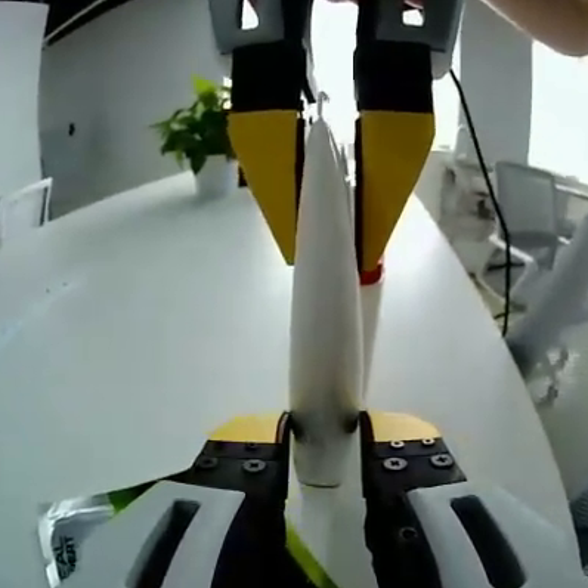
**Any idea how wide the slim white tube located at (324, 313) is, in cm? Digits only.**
1.9

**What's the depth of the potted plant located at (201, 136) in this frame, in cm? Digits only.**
78.3

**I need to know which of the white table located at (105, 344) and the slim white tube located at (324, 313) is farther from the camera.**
white table

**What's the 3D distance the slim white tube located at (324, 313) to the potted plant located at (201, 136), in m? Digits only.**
0.872

